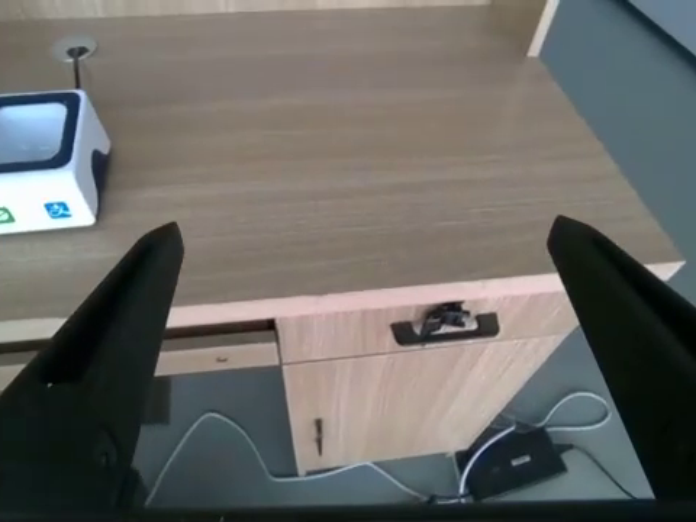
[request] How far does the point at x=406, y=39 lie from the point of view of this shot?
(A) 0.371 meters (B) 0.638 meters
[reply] B
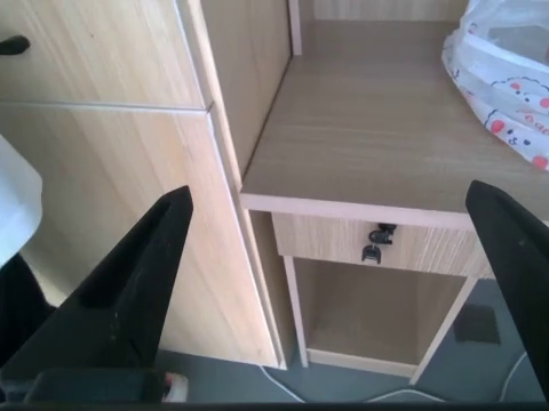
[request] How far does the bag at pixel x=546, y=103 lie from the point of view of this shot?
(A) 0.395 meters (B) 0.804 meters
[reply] A
